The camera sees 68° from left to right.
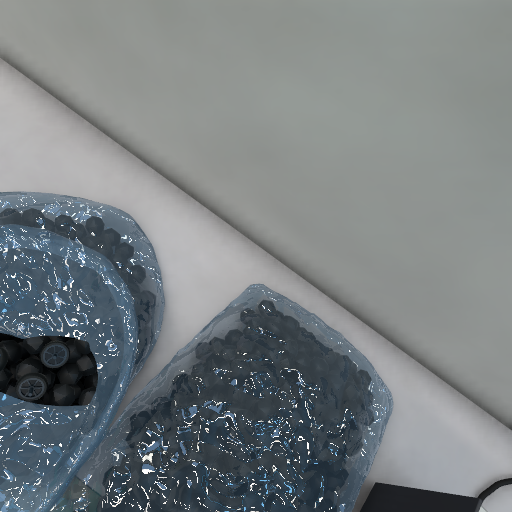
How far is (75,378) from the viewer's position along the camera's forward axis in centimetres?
32.3

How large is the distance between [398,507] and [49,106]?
1.972 ft

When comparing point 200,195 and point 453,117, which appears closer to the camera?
point 453,117

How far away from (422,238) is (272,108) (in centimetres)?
17.5

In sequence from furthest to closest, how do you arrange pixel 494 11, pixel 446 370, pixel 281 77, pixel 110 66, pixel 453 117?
pixel 446 370 → pixel 110 66 → pixel 281 77 → pixel 453 117 → pixel 494 11

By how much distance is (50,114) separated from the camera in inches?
19.23

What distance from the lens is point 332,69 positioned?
0.892 feet

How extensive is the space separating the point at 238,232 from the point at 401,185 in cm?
22.9

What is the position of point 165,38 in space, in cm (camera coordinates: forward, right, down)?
(33.5, -8.1, -19.4)

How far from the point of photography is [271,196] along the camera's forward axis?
0.407 m

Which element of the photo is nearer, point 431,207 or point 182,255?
point 431,207

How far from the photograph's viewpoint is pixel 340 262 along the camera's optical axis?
0.422 meters

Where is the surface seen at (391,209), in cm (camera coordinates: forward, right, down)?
(33.2, 12.0, -4.1)

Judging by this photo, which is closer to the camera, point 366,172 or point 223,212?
point 366,172

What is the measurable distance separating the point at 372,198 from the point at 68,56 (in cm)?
37.5

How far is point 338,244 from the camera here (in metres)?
0.403

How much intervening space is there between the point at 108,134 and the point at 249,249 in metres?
0.243

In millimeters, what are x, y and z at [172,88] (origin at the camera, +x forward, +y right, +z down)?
(374, -83, -167)

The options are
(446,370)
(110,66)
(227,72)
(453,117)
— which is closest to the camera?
(453,117)

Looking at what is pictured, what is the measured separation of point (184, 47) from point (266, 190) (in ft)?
0.506

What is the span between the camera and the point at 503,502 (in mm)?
424

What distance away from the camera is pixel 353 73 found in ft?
0.872

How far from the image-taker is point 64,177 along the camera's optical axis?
0.455 meters
